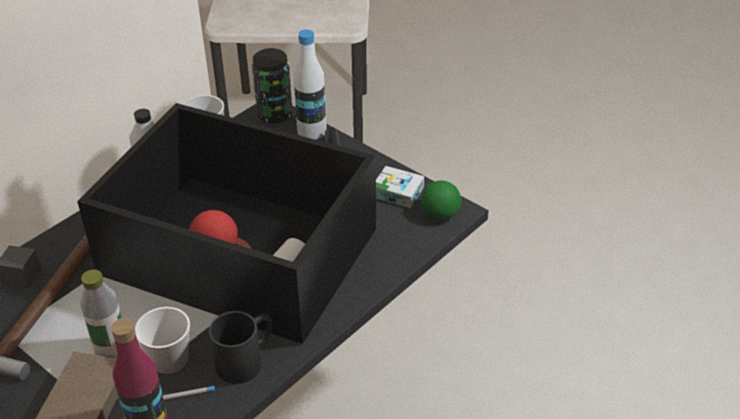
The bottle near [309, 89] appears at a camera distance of 6.3 feet.
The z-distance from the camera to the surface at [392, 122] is 10.1 feet.
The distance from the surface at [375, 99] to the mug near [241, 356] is 5.9 feet.
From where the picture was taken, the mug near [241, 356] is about 4.9 feet away.
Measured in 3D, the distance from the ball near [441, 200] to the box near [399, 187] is 0.3 feet.
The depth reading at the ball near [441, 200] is 5.8 feet.
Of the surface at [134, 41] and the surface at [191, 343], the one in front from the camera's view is the surface at [191, 343].
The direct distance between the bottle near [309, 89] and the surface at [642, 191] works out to 4.2 feet.
